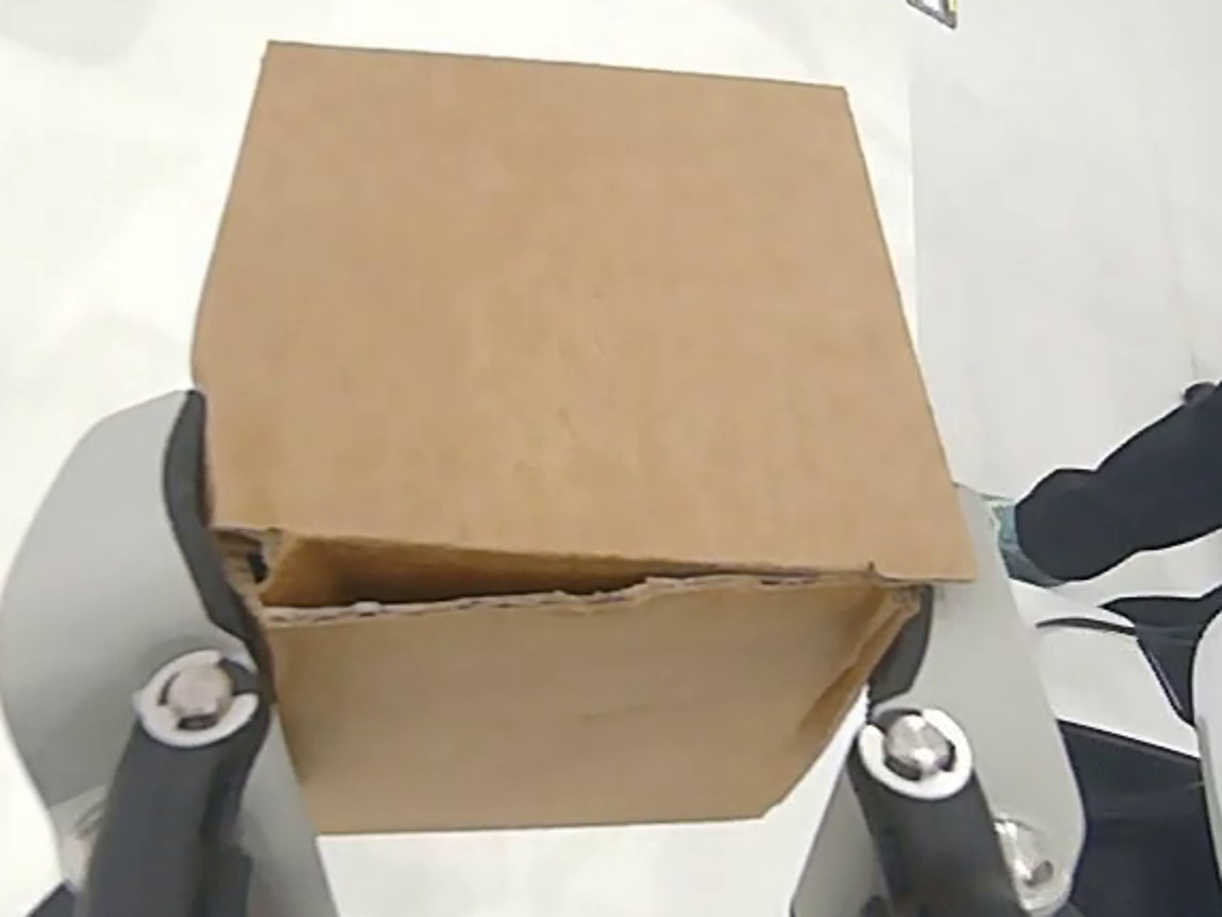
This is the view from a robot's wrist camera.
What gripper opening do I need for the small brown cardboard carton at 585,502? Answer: 7.6 cm
